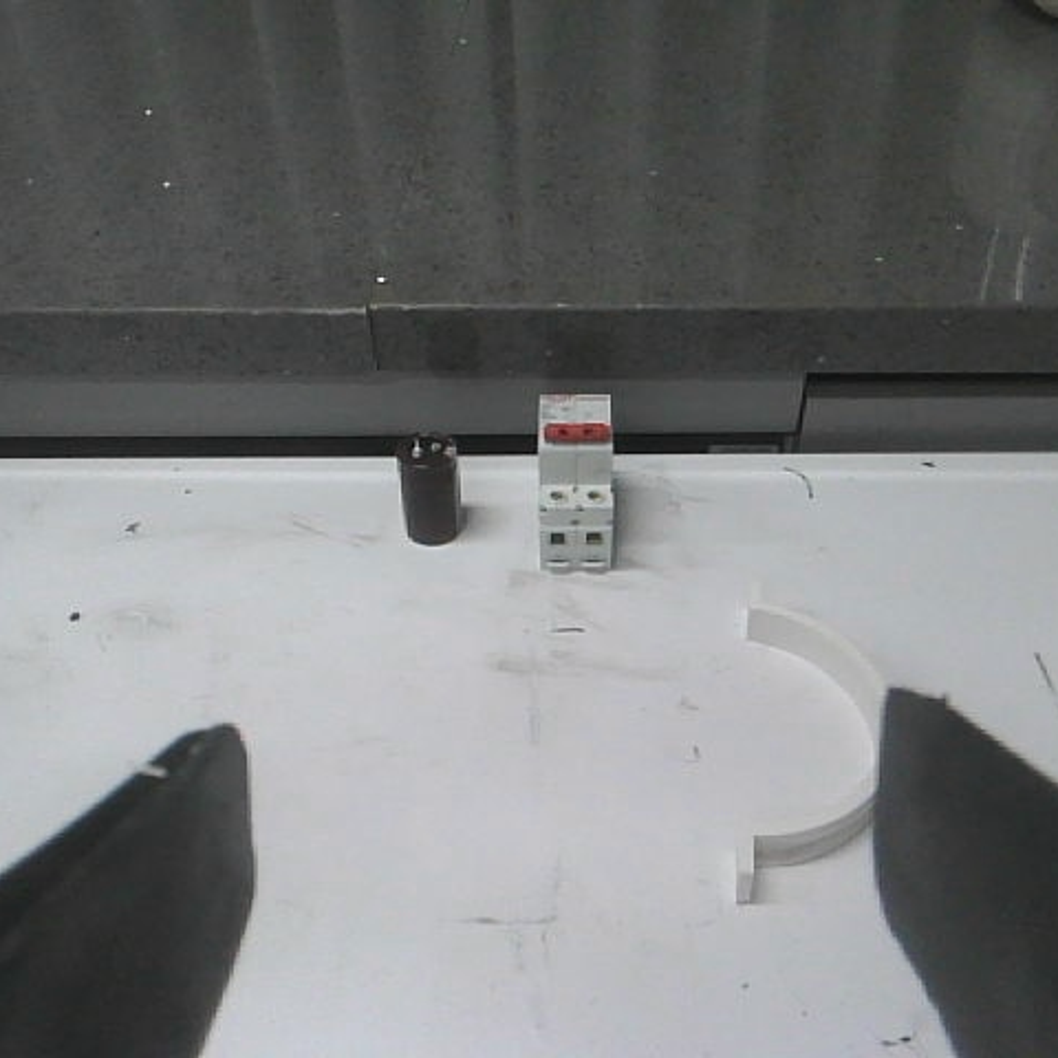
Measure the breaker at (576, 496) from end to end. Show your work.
Physical size ~ 8.5 cm
Endpoints: (576, 395), (576, 569)
Size in the image = 569 - 395 = 174 px
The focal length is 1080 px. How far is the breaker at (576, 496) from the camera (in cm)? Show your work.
Depth = focal length * physical size / size in the image = 1080 * 8.5 / 174 = 52.8 cm
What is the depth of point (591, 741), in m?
0.455
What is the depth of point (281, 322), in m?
0.547
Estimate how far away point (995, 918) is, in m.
0.091
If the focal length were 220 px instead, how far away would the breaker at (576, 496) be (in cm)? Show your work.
Depth = focal length * physical size / size in the image = 220 * 8.5 / 174 = 10.7 cm
